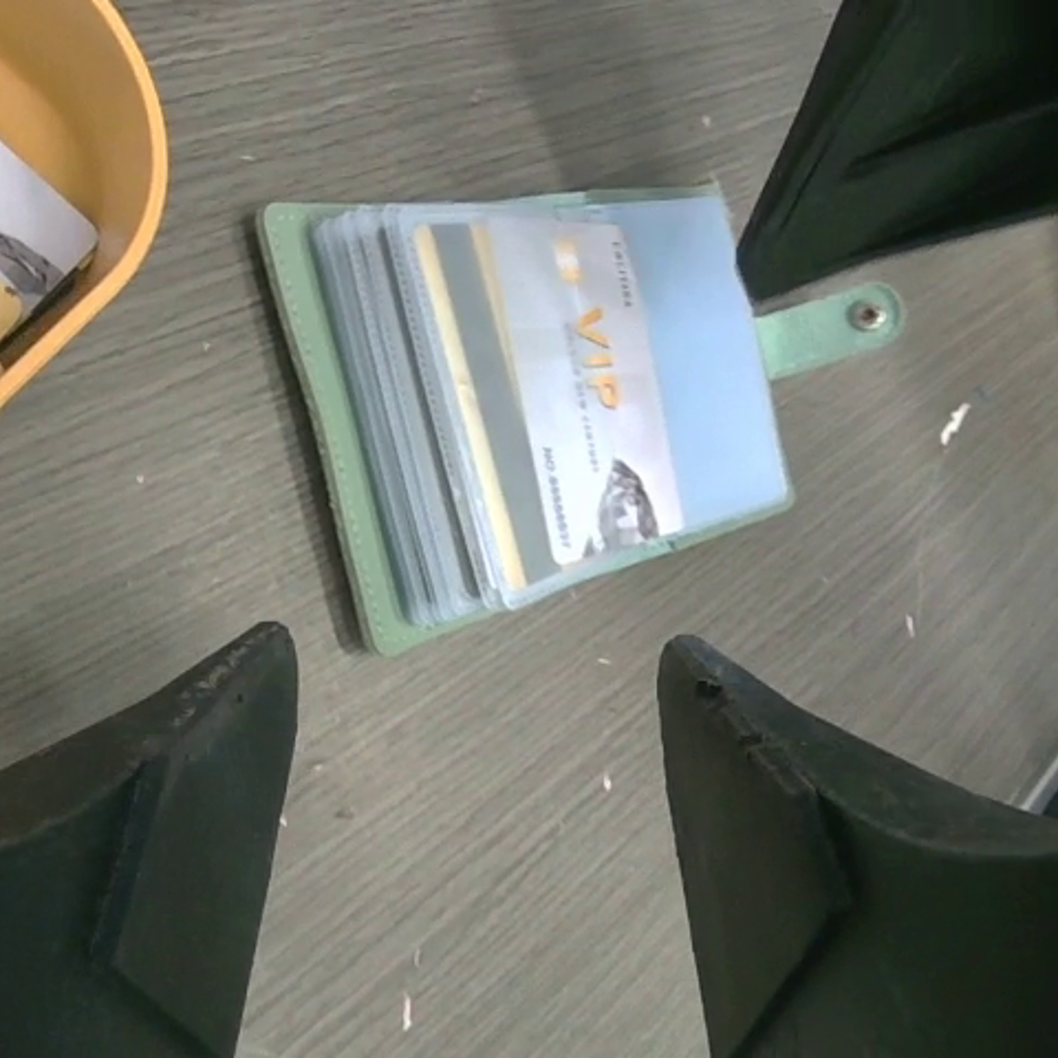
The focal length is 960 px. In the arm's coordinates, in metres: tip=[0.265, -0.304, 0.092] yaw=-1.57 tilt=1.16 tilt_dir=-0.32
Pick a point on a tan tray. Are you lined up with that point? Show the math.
Tan tray: at (38, 60)
Spot straight below the gripper: (278, 664)
Offset right in the image ≈ -0.062 m
Offset up in the image ≈ 0.105 m
Image right, in the arm's axes = (cos(yaw), sin(yaw)) = (cos(-1.57), sin(-1.57)) = (0.001, -1.000)
Image up, in the arm's axes = (-sin(yaw), cos(yaw)) = (1.000, 0.001)
Move = offset right * image right + offset up * image up = -0.062 * (0.001, -1.000) + 0.105 * (1.000, 0.001) = (0.105, 0.062) m
Goal = tip + move = (0.265, -0.304) + (0.105, 0.062) = (0.370, -0.242) m
Distance to move = sqrt(0.105^2 + 0.062^2) = 0.122 m
Lined up (within 0.02 m)? 0.122 >= 0.02, so no
